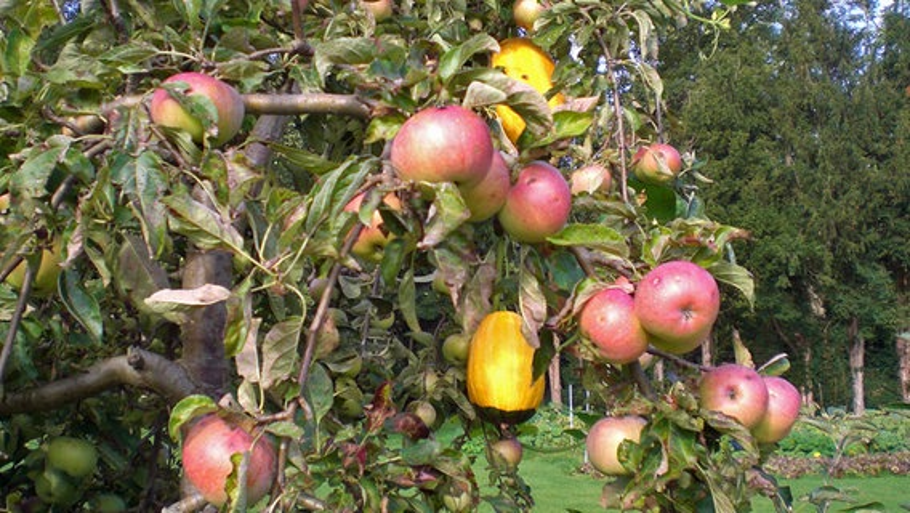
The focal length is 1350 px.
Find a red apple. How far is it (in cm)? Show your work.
Position in the image: (442, 146)
Edges: (391, 149), (492, 145)
Span in the image = √((492 - 391)² + (149 - 145)²) = 101 px
Actual span ≈ 6.9 cm
Distance from the camera = focal length · actual span / span in the image = 1350 · 6.9 / 101 = 92.2 cm
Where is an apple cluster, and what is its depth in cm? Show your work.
Position in the image: (473, 178)
Edges: (390, 161), (571, 201)
Span in the image = √((571 - 390)² + (201 - 161)²) = 185 px
Actual span ≈ 13.1 cm
Distance from the camera = focal length · actual span / span in the image = 1350 · 13.1 / 185 = 95.6 cm
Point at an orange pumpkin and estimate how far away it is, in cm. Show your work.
Position in the image: (503, 371)
Edges: (495, 311), (510, 422)
Span in the image = √((510 - 495)² + (422 - 311)²) = 112 px
Actual span ≈ 9.4 cm
Distance from the camera = focal length · actual span / span in the image = 1350 · 9.4 / 112 = 113.3 cm
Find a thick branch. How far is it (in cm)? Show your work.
Position in the image: (250, 106)
Edges: (74, 119), (366, 103)
Span in the image = √((366 - 74)² + (119 - 103)²) = 292 px
Actual span ≈ 22.3 cm
Distance from the camera = focal length · actual span / span in the image = 1350 · 22.3 / 292 = 103.1 cm
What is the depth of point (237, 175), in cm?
100.7
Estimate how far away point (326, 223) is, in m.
0.94
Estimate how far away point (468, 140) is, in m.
0.93
